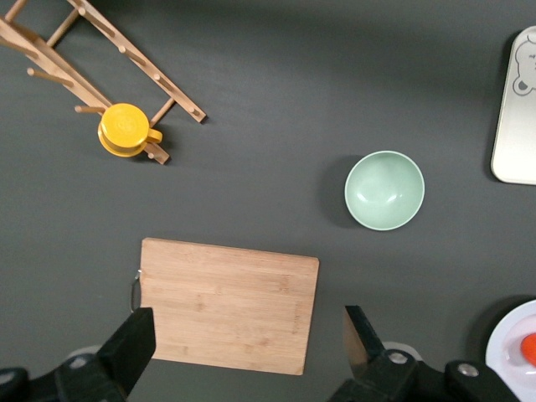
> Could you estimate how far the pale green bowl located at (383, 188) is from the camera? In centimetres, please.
The camera is 58.4 centimetres from the pale green bowl located at (383, 188).
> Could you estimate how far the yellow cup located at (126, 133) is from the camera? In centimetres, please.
The camera is 48.1 centimetres from the yellow cup located at (126, 133).
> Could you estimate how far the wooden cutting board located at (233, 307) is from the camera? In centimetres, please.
The camera is 61.7 centimetres from the wooden cutting board located at (233, 307).
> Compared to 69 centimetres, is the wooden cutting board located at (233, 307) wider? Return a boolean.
False
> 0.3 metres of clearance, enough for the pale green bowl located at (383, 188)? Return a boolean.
True
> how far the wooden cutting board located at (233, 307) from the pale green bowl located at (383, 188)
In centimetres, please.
Around 35.7 centimetres, point to point.
